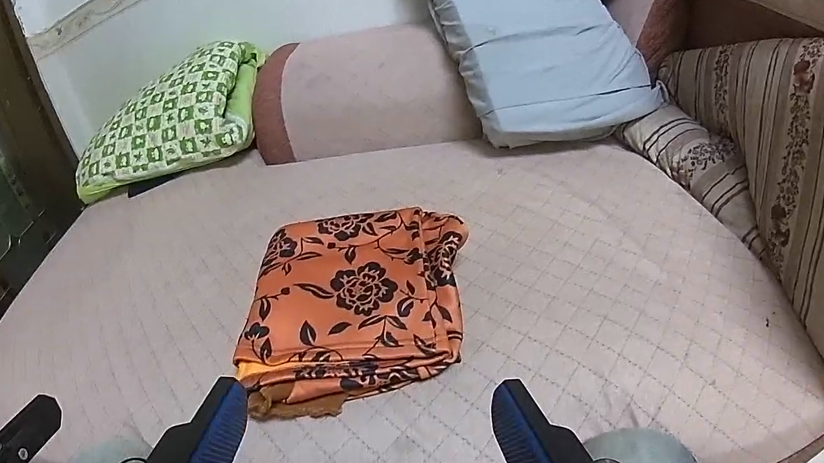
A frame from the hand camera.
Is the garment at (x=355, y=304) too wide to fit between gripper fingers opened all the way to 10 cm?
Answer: Yes.
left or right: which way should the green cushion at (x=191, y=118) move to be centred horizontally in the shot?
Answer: Right.
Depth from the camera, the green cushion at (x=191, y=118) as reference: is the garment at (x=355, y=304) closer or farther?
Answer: Closer.
